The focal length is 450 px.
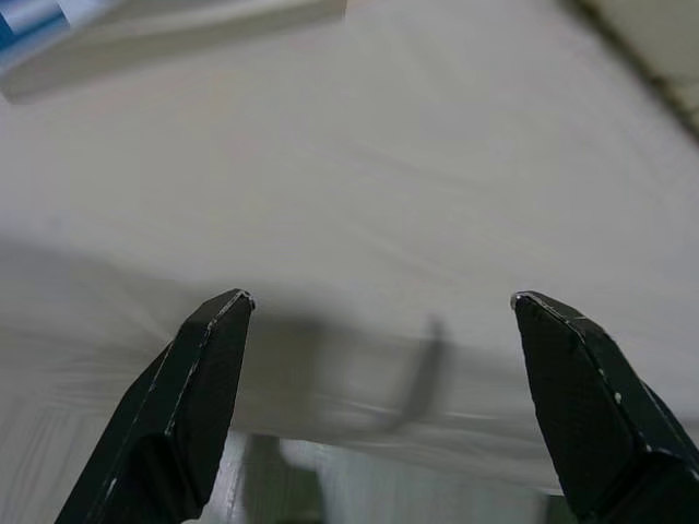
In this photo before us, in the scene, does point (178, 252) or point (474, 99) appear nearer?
point (178, 252)

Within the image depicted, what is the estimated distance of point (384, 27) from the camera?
234mm

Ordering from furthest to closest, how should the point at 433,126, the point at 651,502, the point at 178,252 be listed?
the point at 433,126 → the point at 178,252 → the point at 651,502

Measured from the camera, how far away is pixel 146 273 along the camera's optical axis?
0.170 m

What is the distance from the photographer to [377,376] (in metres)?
0.196

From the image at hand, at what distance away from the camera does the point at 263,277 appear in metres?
0.168

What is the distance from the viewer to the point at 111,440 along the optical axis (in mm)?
64

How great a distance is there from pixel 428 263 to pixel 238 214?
7.7 centimetres

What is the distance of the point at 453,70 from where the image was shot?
0.237 metres

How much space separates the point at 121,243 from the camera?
0.163 metres

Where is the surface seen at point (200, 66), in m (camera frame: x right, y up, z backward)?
(-0.064, 0.079, -0.184)

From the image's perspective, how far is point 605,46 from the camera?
0.303m

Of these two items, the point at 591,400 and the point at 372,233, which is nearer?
the point at 591,400

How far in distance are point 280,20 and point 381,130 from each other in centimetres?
6.9

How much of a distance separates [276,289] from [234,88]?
0.087 metres

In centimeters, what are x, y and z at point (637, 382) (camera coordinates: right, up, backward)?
(4.8, -2.1, -7.5)

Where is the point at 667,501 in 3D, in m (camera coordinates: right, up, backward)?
(0.046, -0.036, -0.066)

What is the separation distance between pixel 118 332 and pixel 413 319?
5.03 inches

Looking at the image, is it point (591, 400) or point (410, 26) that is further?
point (410, 26)

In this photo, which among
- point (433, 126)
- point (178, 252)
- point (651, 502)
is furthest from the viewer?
point (433, 126)

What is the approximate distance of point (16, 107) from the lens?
15.8 centimetres

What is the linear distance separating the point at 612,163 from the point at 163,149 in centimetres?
22.5

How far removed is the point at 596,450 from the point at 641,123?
10.30 inches
